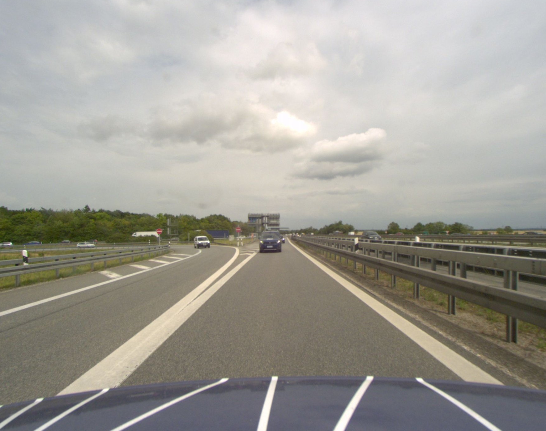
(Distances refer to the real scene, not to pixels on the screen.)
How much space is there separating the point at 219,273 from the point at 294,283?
166 inches

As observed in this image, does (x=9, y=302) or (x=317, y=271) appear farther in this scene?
(x=317, y=271)

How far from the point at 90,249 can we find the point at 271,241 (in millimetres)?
58396

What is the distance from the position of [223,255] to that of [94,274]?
10145 mm

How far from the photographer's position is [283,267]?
1329 centimetres

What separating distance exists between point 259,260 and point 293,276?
636 cm

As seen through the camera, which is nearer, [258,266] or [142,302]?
[142,302]

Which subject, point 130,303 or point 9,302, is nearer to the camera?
point 130,303

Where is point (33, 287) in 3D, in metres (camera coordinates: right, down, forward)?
(-9.12, 2.76, 10.58)

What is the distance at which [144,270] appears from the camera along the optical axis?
47.0 feet

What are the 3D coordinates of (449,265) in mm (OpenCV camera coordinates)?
(3062, 878, 4829)

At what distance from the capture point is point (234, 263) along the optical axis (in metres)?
16.3

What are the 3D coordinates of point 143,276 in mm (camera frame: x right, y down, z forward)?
(-5654, 2669, 12101)

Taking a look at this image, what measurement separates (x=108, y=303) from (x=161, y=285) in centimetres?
252

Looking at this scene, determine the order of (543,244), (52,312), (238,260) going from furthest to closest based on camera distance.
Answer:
(543,244), (238,260), (52,312)

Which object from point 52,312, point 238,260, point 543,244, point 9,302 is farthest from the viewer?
point 543,244

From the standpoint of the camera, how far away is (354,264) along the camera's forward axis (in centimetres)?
1183

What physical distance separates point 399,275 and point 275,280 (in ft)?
14.5

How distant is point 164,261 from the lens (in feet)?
63.9

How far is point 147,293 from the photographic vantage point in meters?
8.34

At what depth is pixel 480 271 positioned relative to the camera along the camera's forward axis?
407cm

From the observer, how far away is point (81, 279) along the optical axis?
11895mm

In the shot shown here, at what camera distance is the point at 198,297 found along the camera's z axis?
24.7 ft
